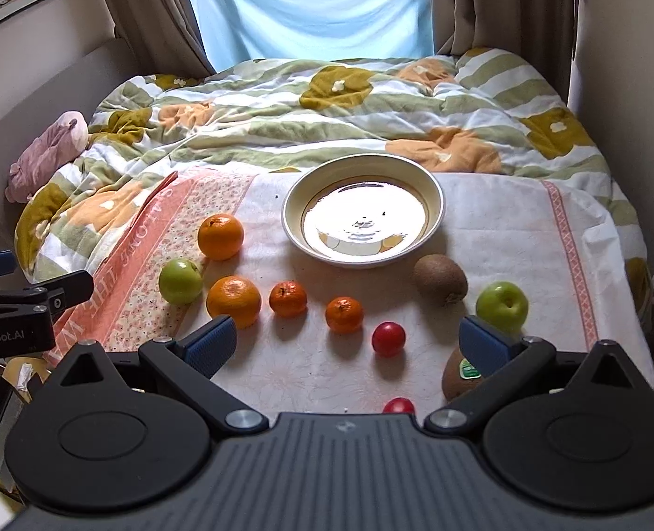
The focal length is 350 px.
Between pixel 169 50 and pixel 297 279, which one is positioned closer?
pixel 297 279

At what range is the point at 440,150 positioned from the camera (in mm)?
787

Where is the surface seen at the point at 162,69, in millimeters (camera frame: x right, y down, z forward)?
(-862, -979, 1426)

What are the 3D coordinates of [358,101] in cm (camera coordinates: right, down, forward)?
(9.0, -47.4, 92.9)

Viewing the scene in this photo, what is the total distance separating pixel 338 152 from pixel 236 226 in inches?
19.05

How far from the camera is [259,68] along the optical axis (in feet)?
4.082

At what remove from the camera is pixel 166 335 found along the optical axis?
1.223 feet

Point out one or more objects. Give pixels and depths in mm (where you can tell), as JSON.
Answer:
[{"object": "pink soft toy", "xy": [46, 155]}, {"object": "cloth", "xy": [517, 229], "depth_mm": 383}, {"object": "cream bowl", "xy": [433, 224], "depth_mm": 374}]

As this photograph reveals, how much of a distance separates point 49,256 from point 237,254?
0.706 metres

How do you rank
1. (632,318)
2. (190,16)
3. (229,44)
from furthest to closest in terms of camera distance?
(229,44), (190,16), (632,318)

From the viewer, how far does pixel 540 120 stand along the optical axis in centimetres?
79.3

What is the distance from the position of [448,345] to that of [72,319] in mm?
446

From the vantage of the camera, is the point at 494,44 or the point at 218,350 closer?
the point at 218,350

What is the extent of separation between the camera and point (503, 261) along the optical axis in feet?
1.179

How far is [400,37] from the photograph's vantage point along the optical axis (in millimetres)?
1293

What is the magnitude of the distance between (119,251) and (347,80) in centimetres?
87.2

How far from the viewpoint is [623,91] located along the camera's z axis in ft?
2.236

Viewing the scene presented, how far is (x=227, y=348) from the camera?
0.124 meters
